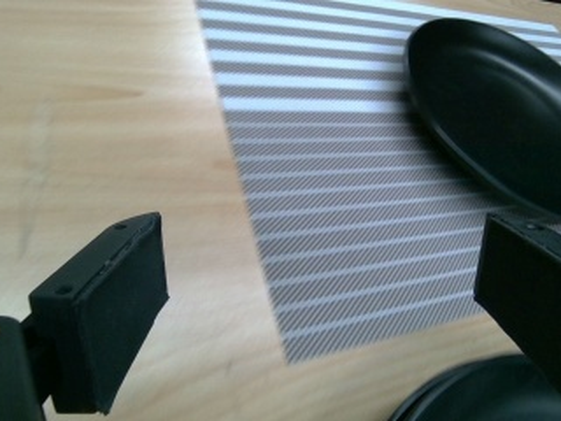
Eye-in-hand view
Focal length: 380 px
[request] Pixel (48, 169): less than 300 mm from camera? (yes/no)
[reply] yes
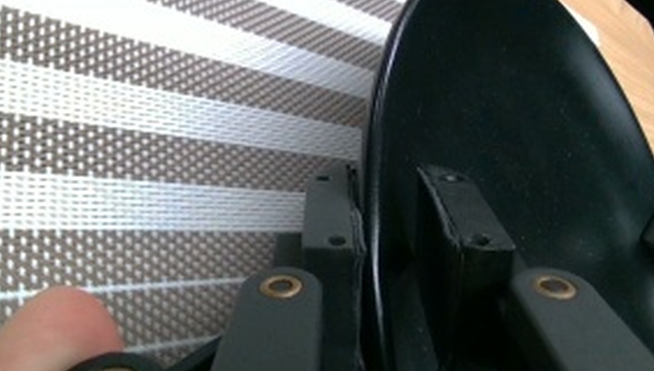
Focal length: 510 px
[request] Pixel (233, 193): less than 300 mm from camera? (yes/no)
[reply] yes
